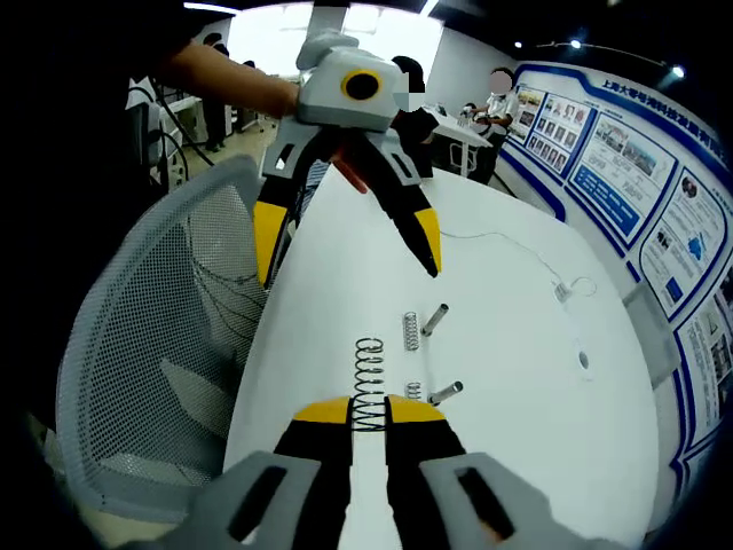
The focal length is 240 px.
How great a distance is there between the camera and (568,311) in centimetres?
42.9

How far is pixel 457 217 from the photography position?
555 millimetres

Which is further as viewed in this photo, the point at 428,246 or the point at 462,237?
the point at 462,237

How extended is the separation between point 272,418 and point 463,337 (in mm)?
271

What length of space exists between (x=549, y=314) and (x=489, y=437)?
1.017 ft

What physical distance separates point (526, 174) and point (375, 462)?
12.863 ft

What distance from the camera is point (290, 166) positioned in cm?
13.9

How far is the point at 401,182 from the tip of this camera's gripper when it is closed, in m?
0.142

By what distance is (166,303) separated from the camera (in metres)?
0.189

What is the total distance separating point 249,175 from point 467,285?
1.283 feet

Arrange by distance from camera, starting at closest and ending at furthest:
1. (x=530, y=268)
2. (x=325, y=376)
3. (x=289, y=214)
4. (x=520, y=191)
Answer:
(x=289, y=214) → (x=325, y=376) → (x=530, y=268) → (x=520, y=191)

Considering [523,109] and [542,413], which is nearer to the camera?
[542,413]

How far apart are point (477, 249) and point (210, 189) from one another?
49.6cm

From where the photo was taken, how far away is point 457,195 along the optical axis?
2.131ft

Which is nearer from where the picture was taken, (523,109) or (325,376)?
(325,376)

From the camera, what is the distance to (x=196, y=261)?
0.764ft

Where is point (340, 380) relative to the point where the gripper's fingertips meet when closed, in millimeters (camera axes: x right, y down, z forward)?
(-37, 46, 127)

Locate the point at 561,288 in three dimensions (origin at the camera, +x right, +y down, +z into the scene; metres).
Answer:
(0.442, 0.010, 0.432)

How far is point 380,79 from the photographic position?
12.0 cm

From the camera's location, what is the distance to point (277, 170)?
0.445 ft

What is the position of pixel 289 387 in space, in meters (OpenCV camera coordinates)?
(-0.088, 0.112, 0.233)

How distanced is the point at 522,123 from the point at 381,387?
4451 mm

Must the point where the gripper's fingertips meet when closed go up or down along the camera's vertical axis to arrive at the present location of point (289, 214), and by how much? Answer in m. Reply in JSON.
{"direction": "up", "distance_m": 0.104}

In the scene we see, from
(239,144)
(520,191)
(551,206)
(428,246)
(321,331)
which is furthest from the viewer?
(520,191)

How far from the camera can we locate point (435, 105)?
2.778 m

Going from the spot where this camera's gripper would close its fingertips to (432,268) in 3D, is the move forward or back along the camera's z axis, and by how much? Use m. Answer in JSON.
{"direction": "forward", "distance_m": 0.042}

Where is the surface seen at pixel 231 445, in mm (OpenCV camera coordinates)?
(-141, 164, 174)
